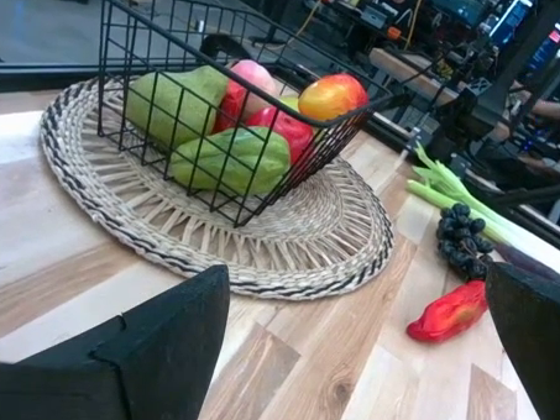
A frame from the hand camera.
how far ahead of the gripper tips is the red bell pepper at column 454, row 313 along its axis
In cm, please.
around 20.7 cm

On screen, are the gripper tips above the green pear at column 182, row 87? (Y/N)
N

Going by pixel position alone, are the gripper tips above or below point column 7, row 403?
above

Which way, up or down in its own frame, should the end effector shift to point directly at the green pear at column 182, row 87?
up

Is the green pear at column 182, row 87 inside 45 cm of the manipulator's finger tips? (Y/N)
Y

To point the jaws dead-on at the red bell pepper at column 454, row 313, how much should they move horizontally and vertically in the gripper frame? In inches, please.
right: 4.2 in and down: 5.9 in

